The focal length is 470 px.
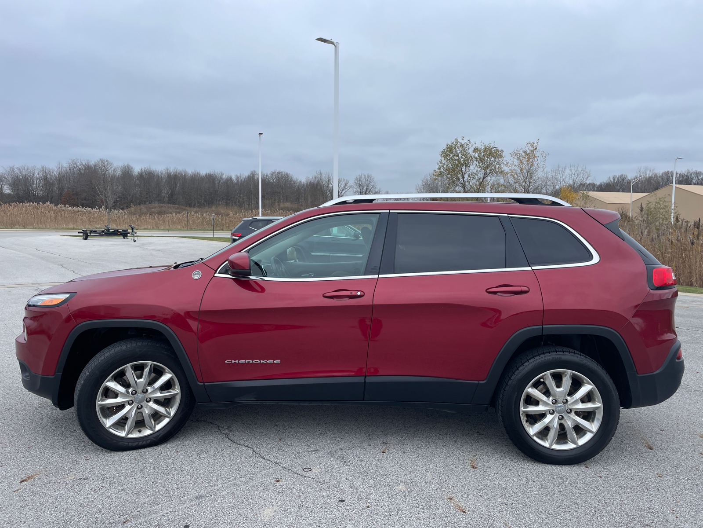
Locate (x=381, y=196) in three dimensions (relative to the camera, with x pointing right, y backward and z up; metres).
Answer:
(0.22, -3.54, 0.51)

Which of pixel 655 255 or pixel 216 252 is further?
pixel 655 255

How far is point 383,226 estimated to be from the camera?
3404 mm

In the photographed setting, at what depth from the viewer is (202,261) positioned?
3.46 m

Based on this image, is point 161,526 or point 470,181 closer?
point 161,526

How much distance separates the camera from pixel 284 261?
3.45 meters

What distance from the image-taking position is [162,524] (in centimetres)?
251

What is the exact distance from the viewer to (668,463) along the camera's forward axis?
3.20 meters

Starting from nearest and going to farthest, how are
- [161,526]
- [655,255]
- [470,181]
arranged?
[161,526] < [655,255] < [470,181]

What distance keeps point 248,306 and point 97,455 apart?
1479 mm

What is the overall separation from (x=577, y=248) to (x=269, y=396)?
2.39 metres

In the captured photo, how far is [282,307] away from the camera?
318cm

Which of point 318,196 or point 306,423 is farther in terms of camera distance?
point 318,196

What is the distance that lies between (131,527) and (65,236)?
28012mm

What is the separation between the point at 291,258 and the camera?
11.5 ft

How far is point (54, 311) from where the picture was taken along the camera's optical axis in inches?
129

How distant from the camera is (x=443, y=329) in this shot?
10.4 ft

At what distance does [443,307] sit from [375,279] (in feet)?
1.63

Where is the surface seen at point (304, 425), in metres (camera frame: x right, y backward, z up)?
(-0.38, -3.76, -1.29)

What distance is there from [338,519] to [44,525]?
1.56 metres

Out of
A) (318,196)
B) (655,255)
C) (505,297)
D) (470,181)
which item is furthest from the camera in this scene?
(318,196)

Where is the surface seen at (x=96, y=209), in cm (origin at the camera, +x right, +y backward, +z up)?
(-2574, -4750, 548)

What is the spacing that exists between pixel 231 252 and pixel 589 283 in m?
2.50
